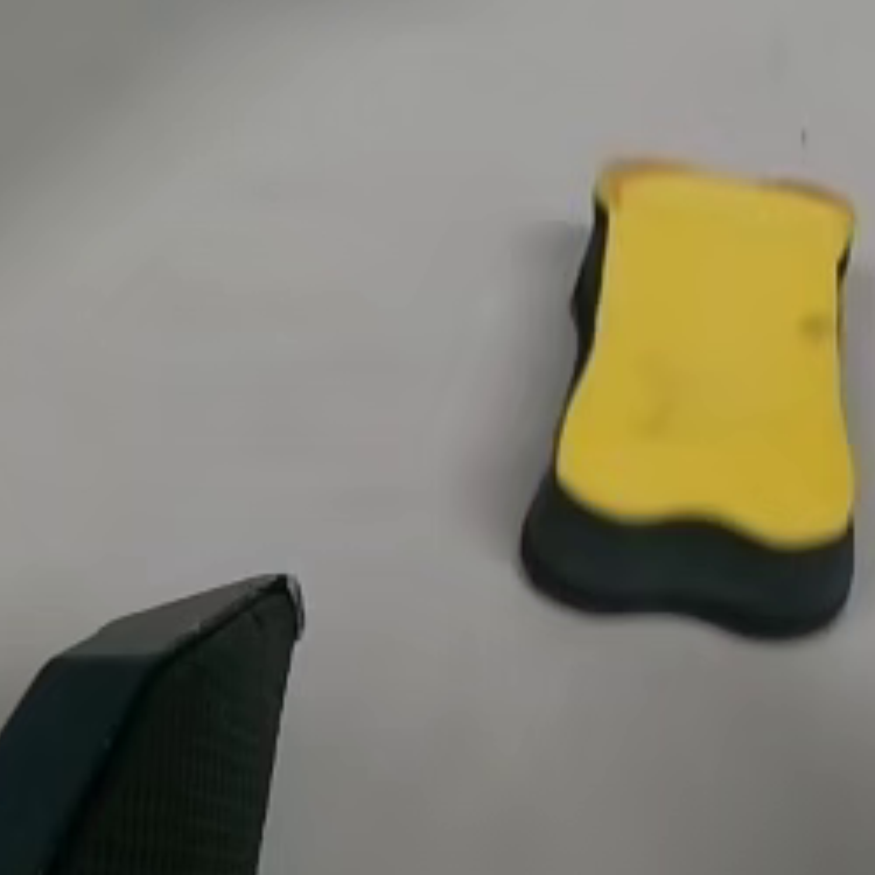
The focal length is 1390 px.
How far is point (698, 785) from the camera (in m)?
0.15
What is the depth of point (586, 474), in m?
0.16
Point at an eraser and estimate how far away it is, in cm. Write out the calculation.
Pixel: (701, 390)
Edges: (570, 378), (843, 421)
Apparent size = √((843 − 570)² + (421 − 378)²) = 276 px
True size ≈ 3.4 cm
Depth = focal length × true size ÷ apparent size = 1390 × 3.4 ÷ 276 = 17.1 cm
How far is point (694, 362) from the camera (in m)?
0.18
